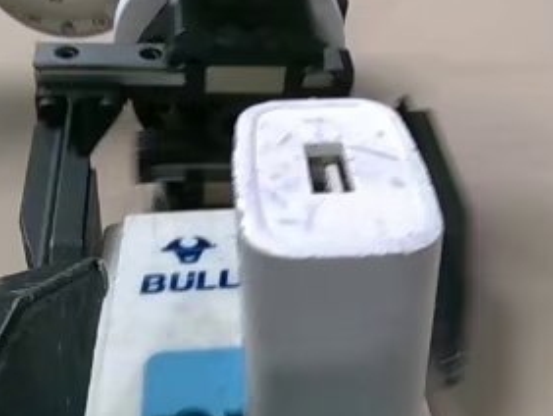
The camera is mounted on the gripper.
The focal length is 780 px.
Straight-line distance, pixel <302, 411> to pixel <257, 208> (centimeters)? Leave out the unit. 2.7
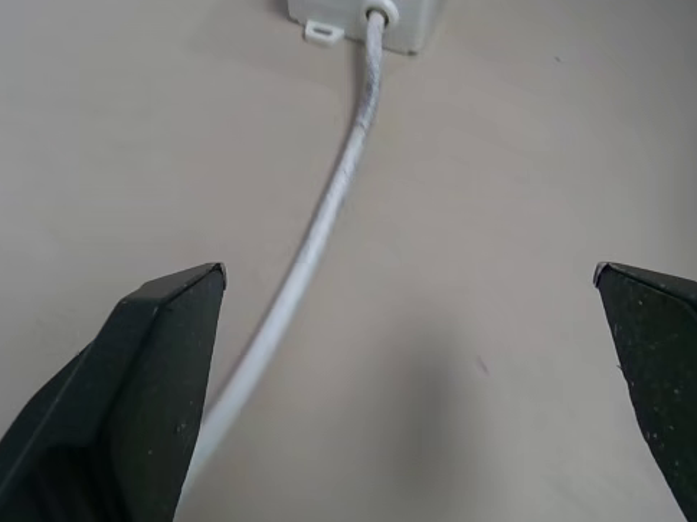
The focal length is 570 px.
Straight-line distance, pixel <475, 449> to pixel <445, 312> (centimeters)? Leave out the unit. 3.8
